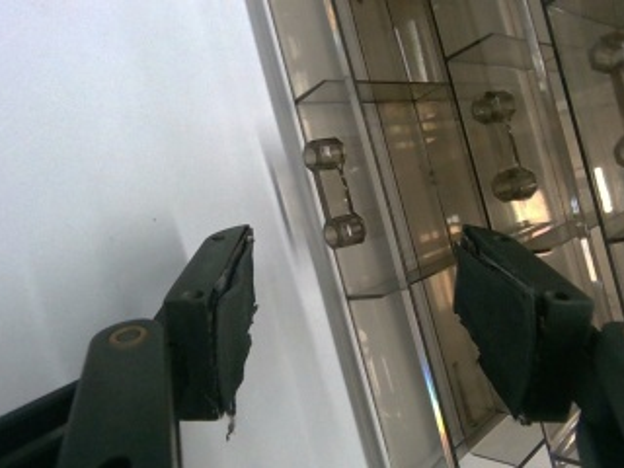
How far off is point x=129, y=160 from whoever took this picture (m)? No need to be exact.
0.12 meters
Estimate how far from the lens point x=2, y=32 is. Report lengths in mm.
107 millimeters
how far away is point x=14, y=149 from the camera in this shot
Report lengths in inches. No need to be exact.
4 inches
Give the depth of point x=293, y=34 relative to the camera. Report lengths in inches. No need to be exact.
6 inches
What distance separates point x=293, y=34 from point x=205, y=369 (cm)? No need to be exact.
13 centimeters
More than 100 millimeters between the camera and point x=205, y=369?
no
